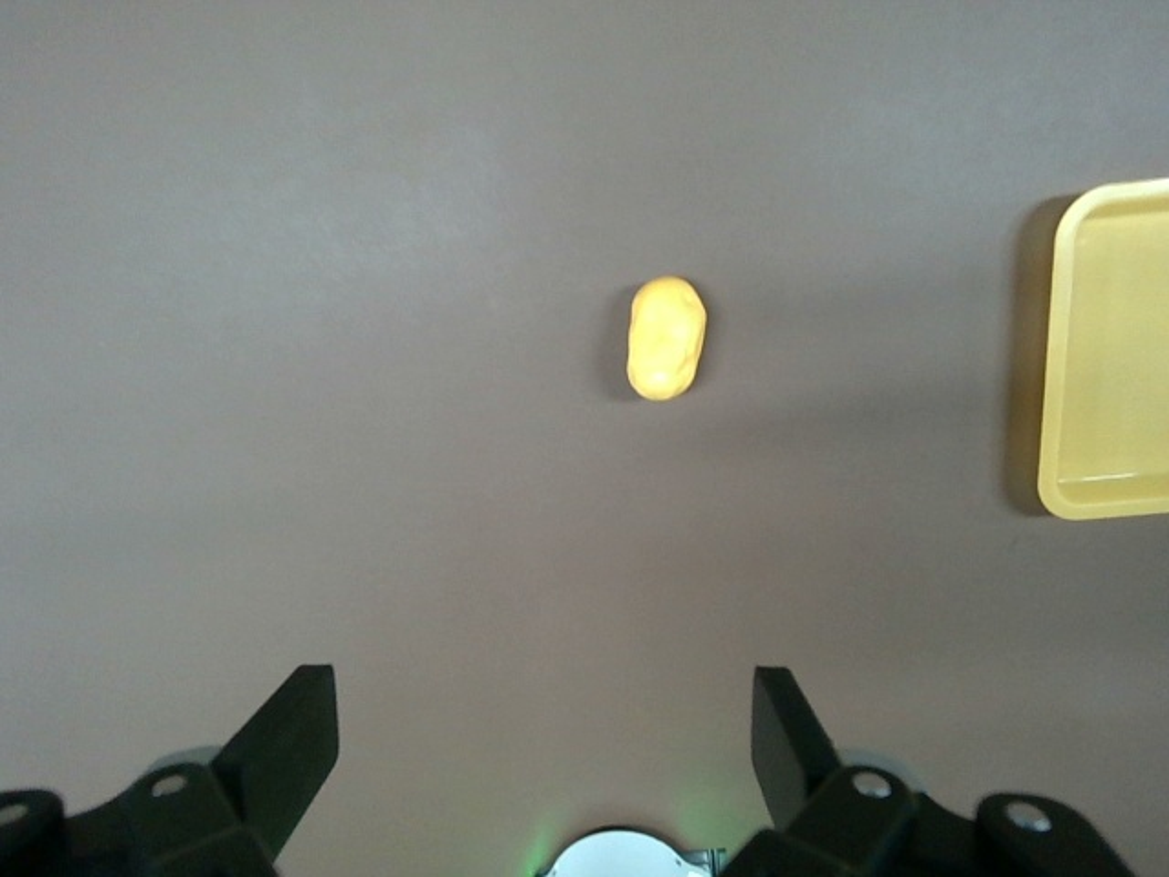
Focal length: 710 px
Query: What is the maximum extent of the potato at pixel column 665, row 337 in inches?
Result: 3.6
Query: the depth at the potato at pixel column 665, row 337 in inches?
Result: 20.4
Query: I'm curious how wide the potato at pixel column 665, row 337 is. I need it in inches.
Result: 2.2
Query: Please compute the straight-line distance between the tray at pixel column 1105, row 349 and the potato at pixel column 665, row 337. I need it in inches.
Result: 14.0
